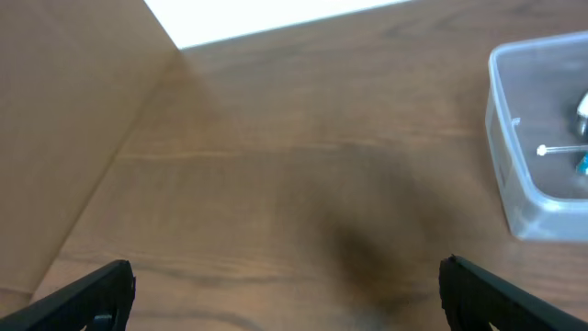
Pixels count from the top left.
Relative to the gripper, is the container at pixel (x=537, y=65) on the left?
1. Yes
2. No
2.
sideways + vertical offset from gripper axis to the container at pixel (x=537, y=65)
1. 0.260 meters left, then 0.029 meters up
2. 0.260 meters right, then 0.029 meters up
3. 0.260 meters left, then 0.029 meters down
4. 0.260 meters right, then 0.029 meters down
2.
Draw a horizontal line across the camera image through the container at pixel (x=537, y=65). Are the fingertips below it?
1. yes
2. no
1.
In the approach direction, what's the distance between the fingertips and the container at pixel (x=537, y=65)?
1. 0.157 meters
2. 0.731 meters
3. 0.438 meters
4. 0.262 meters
4.
